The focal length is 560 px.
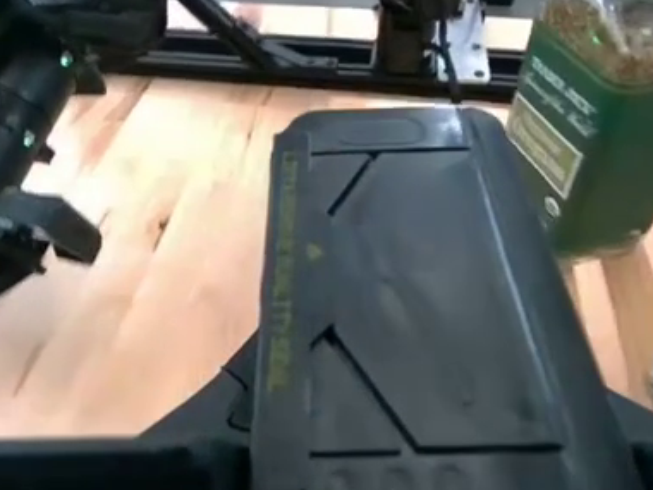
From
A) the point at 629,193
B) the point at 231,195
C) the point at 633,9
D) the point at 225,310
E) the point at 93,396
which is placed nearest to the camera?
the point at 633,9

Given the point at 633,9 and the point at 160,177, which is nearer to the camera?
the point at 633,9

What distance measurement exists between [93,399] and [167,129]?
0.271 metres

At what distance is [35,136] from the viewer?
13.00 inches

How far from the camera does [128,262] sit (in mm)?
412

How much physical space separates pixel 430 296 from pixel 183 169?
438 millimetres

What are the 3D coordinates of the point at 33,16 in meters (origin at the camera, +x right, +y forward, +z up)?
(-0.164, 0.307, 0.128)

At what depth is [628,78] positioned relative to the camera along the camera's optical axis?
5.53 inches

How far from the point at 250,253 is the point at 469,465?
0.369m

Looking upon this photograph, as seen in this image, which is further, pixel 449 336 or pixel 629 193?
pixel 629 193

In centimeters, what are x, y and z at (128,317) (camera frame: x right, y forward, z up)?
(-13.5, 38.0, -4.9)

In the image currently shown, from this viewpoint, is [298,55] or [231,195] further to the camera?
[298,55]

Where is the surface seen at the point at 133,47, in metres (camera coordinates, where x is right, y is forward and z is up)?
(-0.121, 0.345, 0.123)

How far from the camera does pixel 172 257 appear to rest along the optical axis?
416 mm

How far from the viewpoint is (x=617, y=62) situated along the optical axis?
0.457 ft

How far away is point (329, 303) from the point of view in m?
0.071

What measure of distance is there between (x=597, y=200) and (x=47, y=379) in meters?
0.328

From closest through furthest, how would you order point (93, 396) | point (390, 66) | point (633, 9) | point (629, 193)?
point (633, 9) → point (629, 193) → point (93, 396) → point (390, 66)

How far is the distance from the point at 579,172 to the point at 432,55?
413 millimetres

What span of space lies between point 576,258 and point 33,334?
338 millimetres

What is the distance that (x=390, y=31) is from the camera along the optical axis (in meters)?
0.515

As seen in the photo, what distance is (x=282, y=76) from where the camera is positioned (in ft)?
1.837

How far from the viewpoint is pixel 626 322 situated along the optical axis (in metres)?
0.374
